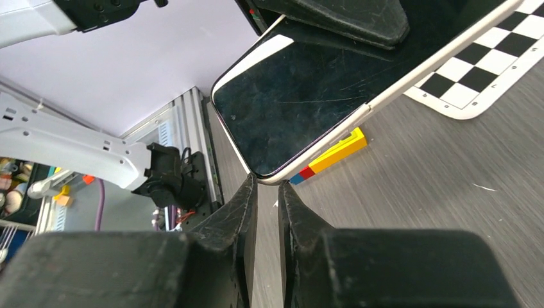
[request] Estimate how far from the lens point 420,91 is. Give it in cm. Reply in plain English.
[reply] Point 420,91 appears at a camera distance of 44.3 cm.
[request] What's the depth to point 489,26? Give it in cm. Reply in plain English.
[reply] Point 489,26 has a depth from the camera of 11.0 cm.
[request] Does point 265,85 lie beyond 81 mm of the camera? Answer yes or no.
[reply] yes
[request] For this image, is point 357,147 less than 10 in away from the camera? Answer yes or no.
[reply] no
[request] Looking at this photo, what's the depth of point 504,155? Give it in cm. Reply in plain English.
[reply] Relative to the camera, point 504,155 sits at a depth of 35.6 cm.
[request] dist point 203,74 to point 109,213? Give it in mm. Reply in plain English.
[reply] A string stretched from point 203,74 to point 109,213 would measure 412 mm.
